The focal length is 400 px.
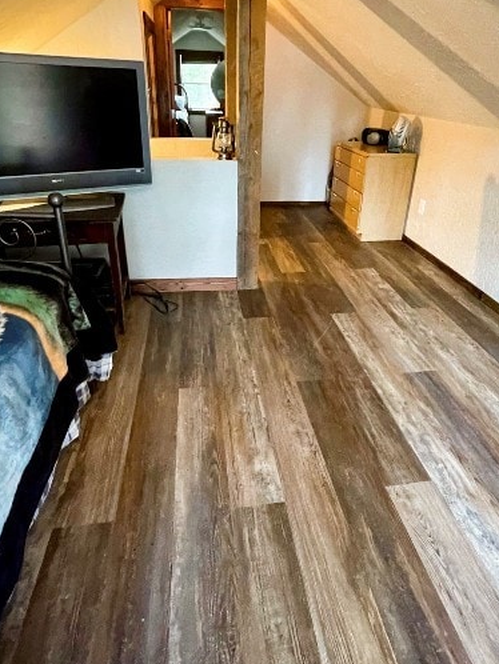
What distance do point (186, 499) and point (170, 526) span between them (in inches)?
3.7

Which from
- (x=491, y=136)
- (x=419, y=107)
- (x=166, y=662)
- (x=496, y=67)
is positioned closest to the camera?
(x=166, y=662)

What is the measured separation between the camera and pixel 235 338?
2235 mm

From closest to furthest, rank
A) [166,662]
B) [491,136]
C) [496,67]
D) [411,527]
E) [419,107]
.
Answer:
[166,662]
[411,527]
[496,67]
[491,136]
[419,107]

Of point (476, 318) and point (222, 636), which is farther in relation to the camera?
point (476, 318)

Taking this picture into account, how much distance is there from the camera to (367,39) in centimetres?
242

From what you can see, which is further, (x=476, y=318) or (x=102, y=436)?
(x=476, y=318)

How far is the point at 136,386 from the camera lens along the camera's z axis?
1.91 m

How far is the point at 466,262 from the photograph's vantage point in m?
2.80

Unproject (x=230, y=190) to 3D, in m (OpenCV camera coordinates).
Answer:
(-0.11, -0.89, 2.33)

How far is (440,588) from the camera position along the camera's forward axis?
1.23 meters

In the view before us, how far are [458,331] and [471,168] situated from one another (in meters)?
1.25

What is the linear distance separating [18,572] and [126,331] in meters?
1.28

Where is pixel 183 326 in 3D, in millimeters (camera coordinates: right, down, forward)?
(-371, -61, 2331)

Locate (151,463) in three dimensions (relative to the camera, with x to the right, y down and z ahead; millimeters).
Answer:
(-350, 455, 1573)

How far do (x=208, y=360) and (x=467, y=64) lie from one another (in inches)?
80.5

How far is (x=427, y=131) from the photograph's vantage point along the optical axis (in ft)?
10.2

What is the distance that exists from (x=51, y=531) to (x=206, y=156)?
2.00m

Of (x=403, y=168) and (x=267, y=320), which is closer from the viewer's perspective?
(x=267, y=320)

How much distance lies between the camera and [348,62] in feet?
10.3

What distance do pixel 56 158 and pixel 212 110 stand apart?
4.93 meters

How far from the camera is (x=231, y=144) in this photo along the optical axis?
225cm

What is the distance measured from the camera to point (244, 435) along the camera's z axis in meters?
1.68
